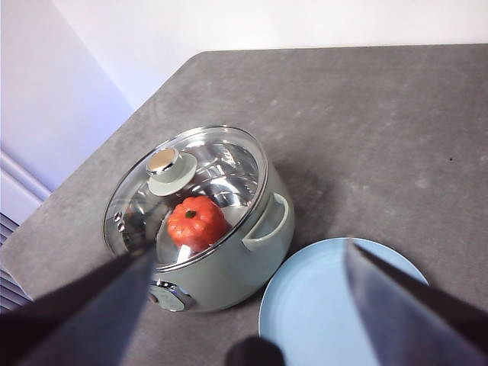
[INFO] left or right from the gripper to the blue plate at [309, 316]: right
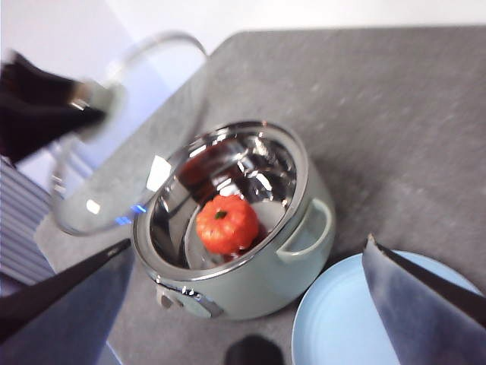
[INFO] left or right from the gripper to the plate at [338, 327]: right
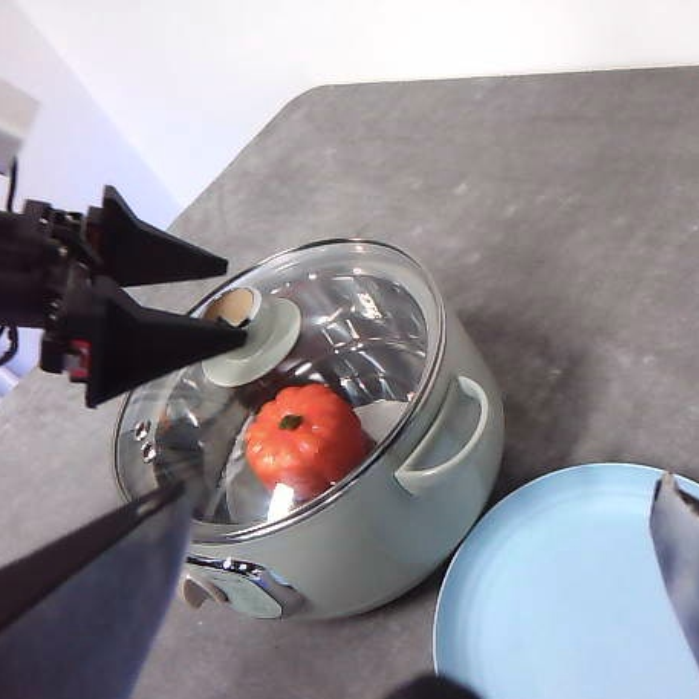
[INFO] left or right from the gripper to the blue plate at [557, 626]: right
